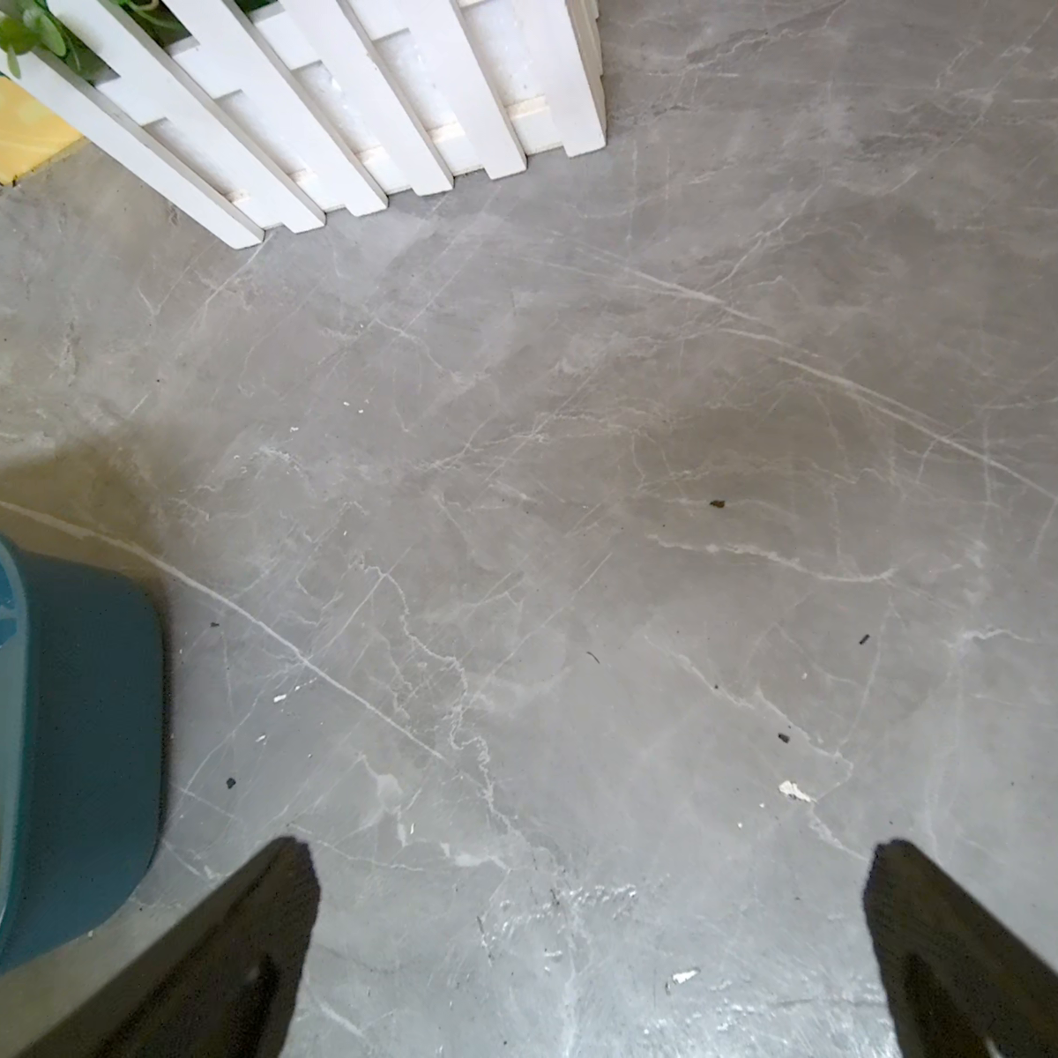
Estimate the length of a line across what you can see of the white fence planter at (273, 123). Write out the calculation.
True size ~ 21.6 cm
Opposite edges: (70, 123), (604, 123)
Size in the image = 604 - 70 = 534 px
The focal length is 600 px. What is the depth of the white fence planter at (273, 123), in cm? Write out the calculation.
Distance from the camera = focal length * true size / size in the image = 600 * 21.6 / 534 = 24.3 cm
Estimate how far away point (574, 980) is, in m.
0.207
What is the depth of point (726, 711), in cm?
21.1
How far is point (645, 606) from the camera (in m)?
0.225
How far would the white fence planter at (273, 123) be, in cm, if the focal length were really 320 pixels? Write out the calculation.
Distance from the camera = focal length * true size / size in the image = 320 * 21.6 / 534 = 12.9 cm
